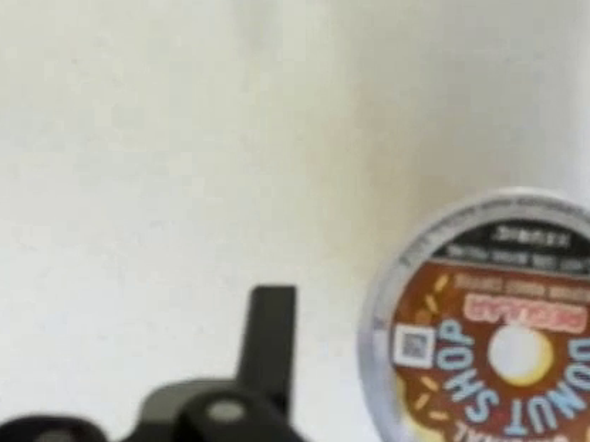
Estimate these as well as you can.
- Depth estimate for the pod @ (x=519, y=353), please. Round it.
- 16 cm, roughly.
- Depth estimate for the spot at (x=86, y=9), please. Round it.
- 21 cm, roughly.
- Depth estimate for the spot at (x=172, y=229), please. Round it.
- 21 cm, roughly.
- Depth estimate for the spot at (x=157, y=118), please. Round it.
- 21 cm, roughly.
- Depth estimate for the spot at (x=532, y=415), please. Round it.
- 16 cm, roughly.
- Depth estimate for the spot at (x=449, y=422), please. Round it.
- 16 cm, roughly.
